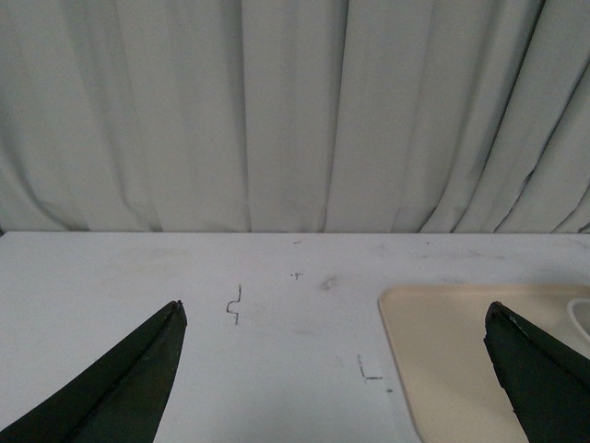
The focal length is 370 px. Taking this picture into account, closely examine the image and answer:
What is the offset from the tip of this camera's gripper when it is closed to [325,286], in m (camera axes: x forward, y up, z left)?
(0.399, -0.060, -0.033)

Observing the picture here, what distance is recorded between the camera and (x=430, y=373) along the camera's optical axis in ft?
1.235

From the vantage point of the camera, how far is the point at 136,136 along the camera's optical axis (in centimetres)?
49.8

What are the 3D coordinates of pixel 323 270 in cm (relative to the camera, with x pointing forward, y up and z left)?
(52.9, -6.3, -4.1)

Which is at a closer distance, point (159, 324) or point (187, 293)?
point (159, 324)

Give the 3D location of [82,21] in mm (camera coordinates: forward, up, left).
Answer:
(415, 233, 242)

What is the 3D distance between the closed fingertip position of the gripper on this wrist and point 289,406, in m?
0.284

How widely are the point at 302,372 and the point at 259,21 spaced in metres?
0.384

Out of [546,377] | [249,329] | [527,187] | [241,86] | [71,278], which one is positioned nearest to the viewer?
[546,377]

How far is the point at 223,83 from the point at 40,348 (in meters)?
0.369

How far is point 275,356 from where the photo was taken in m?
0.394

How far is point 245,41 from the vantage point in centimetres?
42.2

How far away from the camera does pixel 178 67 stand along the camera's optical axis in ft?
1.436

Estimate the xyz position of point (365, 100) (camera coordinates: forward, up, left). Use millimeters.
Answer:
(462, 159, -89)

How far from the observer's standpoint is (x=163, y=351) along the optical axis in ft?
0.283

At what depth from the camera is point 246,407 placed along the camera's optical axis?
13.47 inches

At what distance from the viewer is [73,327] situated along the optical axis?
42.7 centimetres

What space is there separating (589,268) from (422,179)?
28.4 centimetres

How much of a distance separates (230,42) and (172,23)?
2.58 inches

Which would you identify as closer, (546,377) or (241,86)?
(546,377)

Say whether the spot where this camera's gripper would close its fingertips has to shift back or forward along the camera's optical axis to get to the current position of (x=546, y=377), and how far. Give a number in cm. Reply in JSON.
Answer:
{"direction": "back", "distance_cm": 2.3}

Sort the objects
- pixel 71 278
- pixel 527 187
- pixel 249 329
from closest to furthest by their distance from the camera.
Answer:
pixel 249 329 < pixel 71 278 < pixel 527 187

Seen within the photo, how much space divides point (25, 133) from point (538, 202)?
2.494ft

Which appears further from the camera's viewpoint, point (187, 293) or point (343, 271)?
point (343, 271)

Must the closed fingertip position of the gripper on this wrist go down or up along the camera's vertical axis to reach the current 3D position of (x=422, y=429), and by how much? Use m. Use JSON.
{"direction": "down", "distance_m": 0.158}

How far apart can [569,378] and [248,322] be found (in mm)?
392

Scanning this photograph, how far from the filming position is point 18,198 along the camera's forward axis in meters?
0.558
